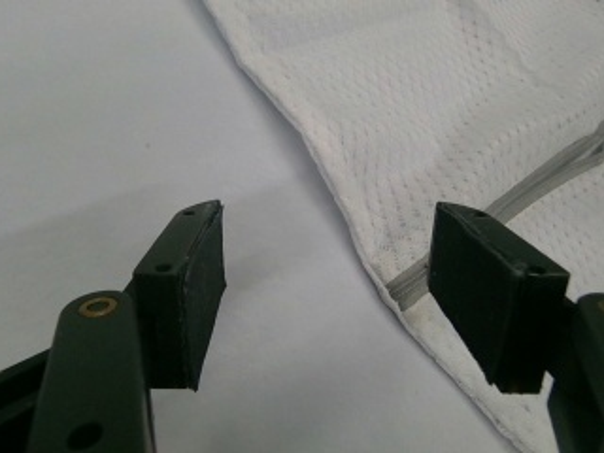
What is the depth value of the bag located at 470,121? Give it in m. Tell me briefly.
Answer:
In camera coordinates, the bag located at 470,121 has a depth of 0.199 m.
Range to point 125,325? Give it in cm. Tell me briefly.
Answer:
The distance between the lens and point 125,325 is 6.3 cm.
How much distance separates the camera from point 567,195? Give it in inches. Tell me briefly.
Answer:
In this image, the depth of point 567,195 is roughly 8.1 in.
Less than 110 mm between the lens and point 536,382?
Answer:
yes
